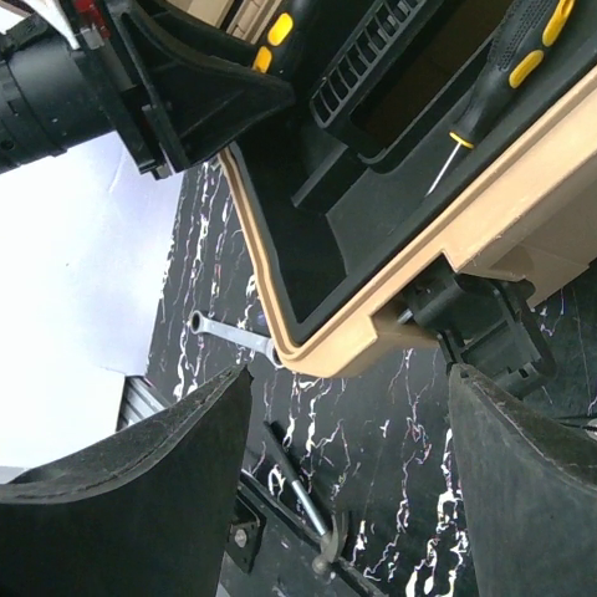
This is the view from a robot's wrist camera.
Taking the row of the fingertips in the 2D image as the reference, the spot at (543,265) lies above it.
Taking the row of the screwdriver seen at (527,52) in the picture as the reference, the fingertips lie below it.
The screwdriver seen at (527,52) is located 18.0 cm from the end effector's fingertips.
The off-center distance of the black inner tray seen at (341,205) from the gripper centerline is 0.5 cm to the left.
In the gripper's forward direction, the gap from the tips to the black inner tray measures 19.1 cm.
